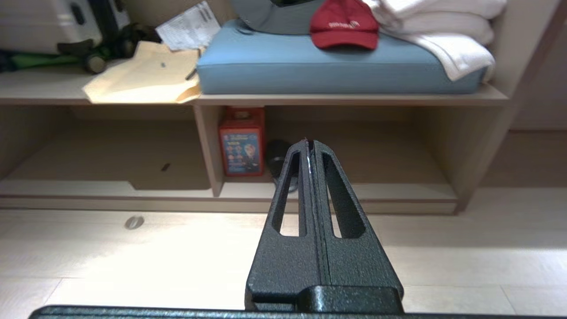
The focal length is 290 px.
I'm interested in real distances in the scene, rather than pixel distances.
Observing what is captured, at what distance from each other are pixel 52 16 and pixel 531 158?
1.749m

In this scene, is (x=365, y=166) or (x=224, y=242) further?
(x=365, y=166)

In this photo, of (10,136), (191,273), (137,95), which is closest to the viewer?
(137,95)

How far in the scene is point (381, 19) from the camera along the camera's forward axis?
78.1 centimetres

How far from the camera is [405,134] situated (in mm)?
1220

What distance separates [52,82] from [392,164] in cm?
112.7

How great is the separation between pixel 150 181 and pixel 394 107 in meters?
1.044

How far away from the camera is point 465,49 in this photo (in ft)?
2.293

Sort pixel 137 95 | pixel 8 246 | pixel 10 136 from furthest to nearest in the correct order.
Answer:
pixel 10 136 → pixel 8 246 → pixel 137 95

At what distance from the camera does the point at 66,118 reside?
1.292 m

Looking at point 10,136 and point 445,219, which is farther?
point 10,136

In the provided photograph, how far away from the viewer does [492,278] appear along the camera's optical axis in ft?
2.620

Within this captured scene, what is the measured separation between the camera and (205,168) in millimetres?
1063

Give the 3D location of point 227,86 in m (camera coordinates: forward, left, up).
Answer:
(0.734, 0.146, 0.192)

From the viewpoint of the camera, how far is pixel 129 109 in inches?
50.98

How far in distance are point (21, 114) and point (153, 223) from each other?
2.307 feet

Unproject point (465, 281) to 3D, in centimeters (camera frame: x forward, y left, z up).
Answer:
(79.2, -50.0, -33.4)

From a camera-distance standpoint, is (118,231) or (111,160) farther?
(111,160)

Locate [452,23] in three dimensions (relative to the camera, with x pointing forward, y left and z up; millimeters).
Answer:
(744, -434, 360)

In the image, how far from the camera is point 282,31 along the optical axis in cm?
82.0

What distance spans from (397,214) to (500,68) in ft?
1.701

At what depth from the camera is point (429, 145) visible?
44.36 inches

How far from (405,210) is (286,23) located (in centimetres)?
70.7
